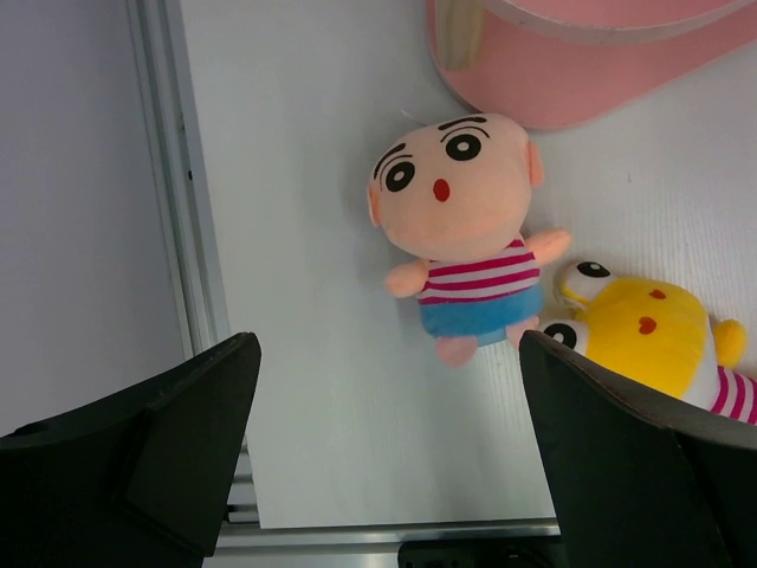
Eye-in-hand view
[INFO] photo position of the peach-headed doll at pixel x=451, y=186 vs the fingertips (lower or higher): higher
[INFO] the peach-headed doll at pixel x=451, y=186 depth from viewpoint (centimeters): 29
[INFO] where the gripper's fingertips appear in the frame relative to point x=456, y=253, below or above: below
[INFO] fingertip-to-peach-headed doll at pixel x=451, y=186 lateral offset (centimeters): right: 4
